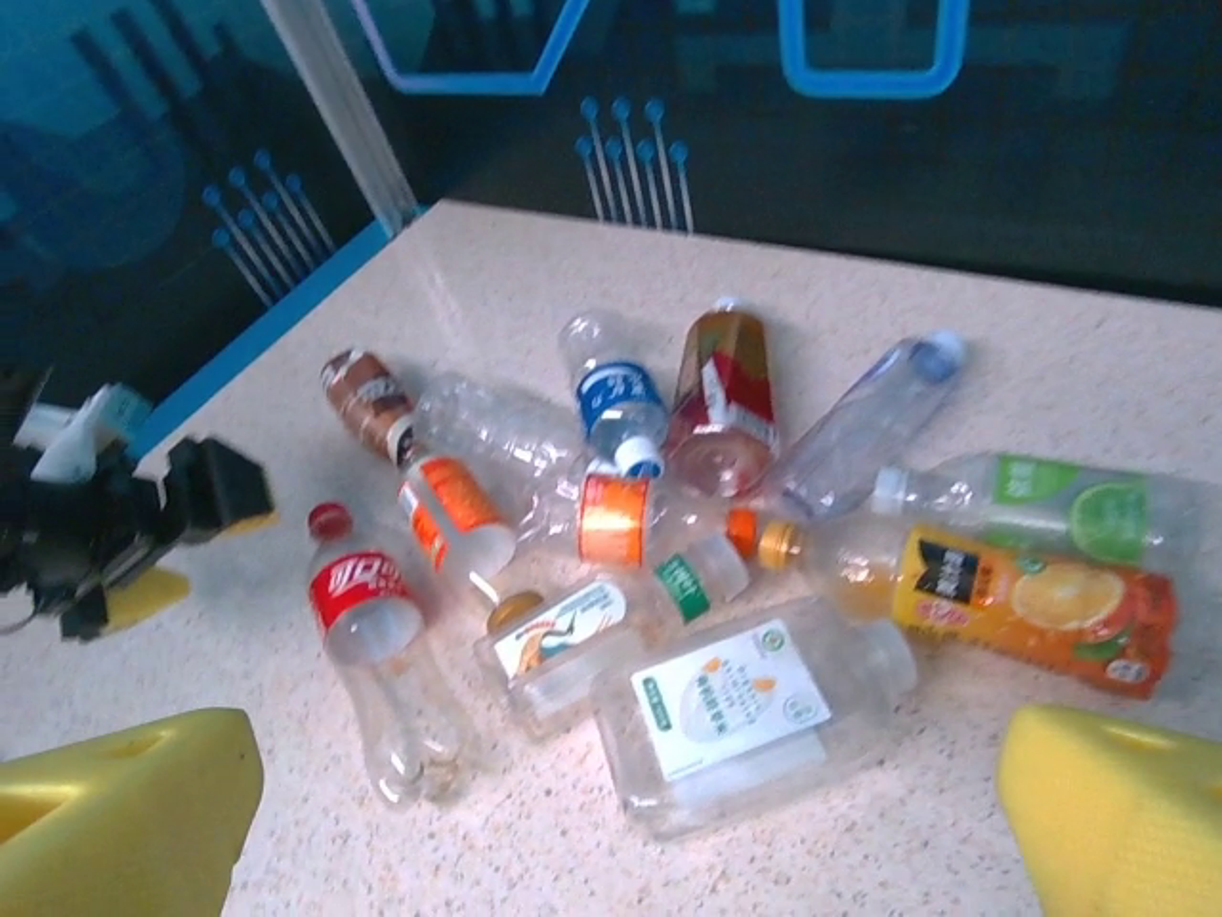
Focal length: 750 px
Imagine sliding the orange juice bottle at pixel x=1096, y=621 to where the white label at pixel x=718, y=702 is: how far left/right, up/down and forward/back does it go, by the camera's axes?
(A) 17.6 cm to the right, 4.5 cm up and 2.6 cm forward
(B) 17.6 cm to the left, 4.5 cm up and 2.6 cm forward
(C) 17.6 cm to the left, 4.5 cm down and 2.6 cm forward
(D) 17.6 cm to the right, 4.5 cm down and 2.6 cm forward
C
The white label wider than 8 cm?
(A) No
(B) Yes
A
